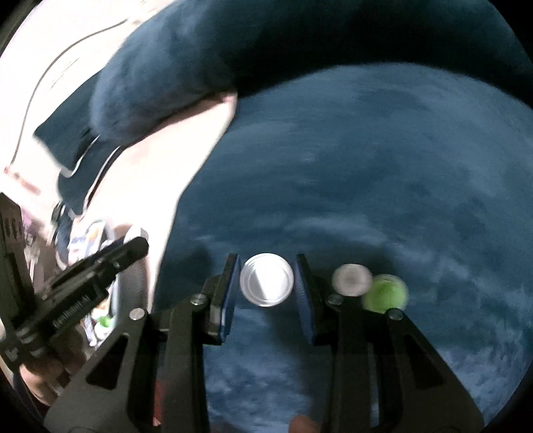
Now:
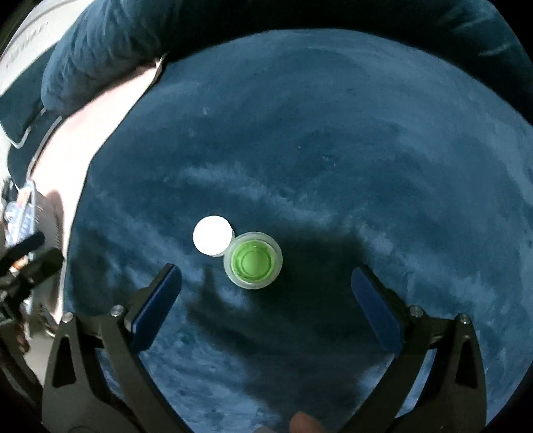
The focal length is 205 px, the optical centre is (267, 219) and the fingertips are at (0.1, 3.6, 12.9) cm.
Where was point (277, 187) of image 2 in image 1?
[391, 234]
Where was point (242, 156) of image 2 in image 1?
[359, 206]
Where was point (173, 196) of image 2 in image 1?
[298, 243]
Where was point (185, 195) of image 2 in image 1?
[312, 242]
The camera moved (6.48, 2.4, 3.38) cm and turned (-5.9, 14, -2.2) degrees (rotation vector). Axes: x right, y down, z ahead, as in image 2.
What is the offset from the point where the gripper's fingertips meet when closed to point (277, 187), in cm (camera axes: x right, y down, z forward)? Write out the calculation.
Same point in image 1: (391, 234)
Lens distortion: too large to triangulate
Depth by eye ≈ 15.6 cm
Right of the camera = (x - centre x) · depth / focal length = (277 - 267) · 15.6 / 205 = 0.8 cm
Down from the camera = (y - centre y) · depth / focal length = (187 - 219) · 15.6 / 205 = -2.4 cm
Offset = (right, down, depth) - fingertips = (0.8, -2.4, 15.6) - (0.1, 3.6, 12.9) = (0.7, -6.0, 2.7) cm
Between the fingers? no
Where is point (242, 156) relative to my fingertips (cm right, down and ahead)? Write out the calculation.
Same point in image 1: (359, 206)
Lens distortion: too large to triangulate
Depth by eye ≈ 17.0 cm
Right of the camera ≈ -2.2 cm
Down from the camera ≈ -5.4 cm
Offset = (right, down, depth) - fingertips = (-2.2, -5.4, 17.0) - (0.1, 3.6, 12.9) = (-2.3, -9.0, 4.1) cm
Between the fingers? no
